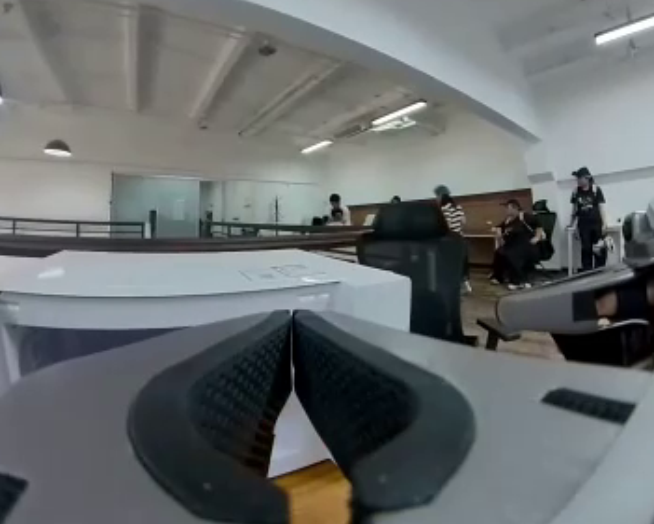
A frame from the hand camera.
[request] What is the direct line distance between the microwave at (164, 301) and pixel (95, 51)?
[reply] 16.4 ft.
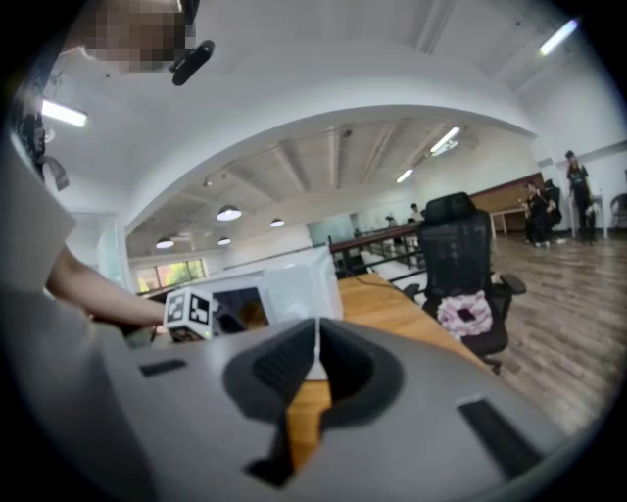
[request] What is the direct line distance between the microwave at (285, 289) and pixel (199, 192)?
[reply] 16.8 ft.
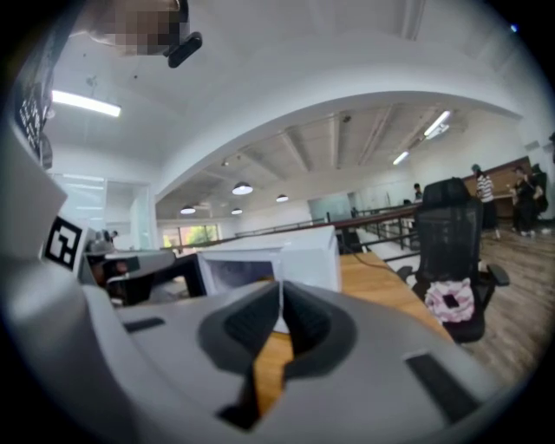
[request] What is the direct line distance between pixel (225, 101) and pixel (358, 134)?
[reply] 13.3 ft.
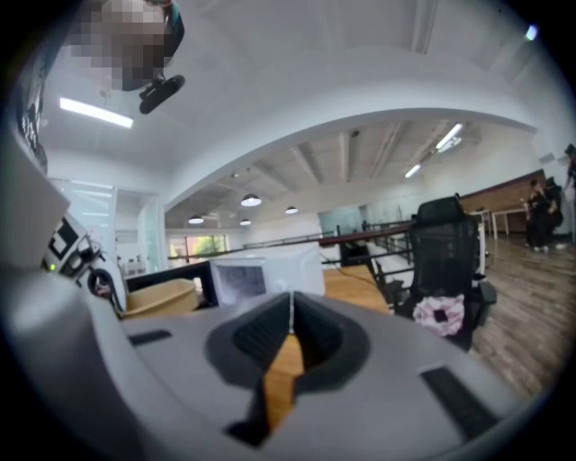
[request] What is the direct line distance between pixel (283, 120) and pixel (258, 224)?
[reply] 17.3 ft.
